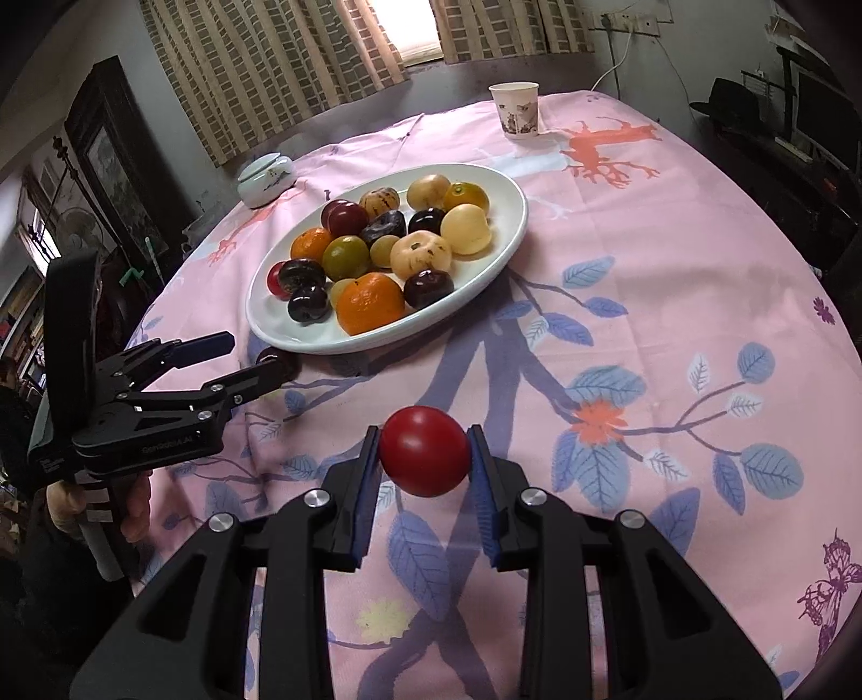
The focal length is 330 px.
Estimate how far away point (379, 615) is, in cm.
11.7
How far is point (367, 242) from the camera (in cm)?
26.9
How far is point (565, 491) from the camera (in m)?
0.130
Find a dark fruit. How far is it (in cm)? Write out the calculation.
Pixel: (426, 287)
Opposite edges: (405, 298), (449, 276)
Span in the image = √((449 − 405)² + (298 − 276)²) = 49 px
Physical span ≈ 3.1 cm
Distance from the camera = focal length × physical span ÷ span in the image = 330 × 3.1 ÷ 49 = 20.9 cm
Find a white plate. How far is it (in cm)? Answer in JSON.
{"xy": [270, 322], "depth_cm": 25.6}
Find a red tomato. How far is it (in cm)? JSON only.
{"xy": [423, 446], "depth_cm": 10.3}
